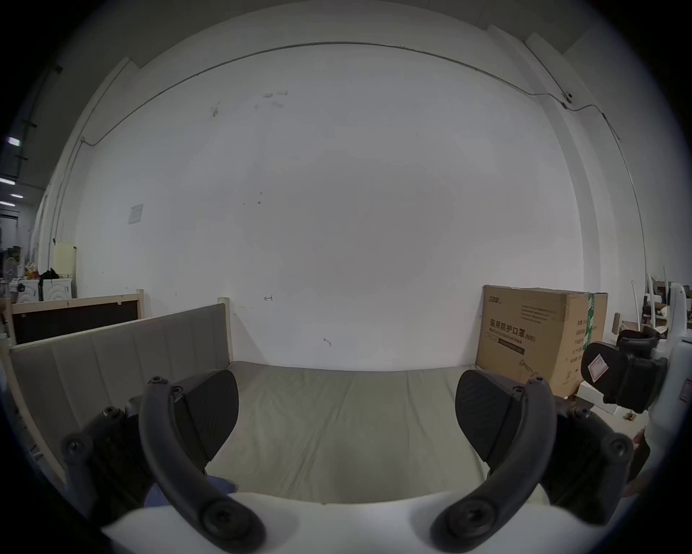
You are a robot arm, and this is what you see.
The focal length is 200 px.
Check whether pixel 297,449 lies at a greater depth than pixel 442,160.
A. No
B. Yes
-> A.
Depth reading at pixel 492,160?
A. 50.8 cm
B. 209.2 cm
C. 103.1 cm
D. 25.1 cm
-> C.
How far does the camera sit from pixel 260,244?
A. 75.7 cm
B. 150.2 cm
C. 211.6 cm
D. 106.6 cm
-> D.
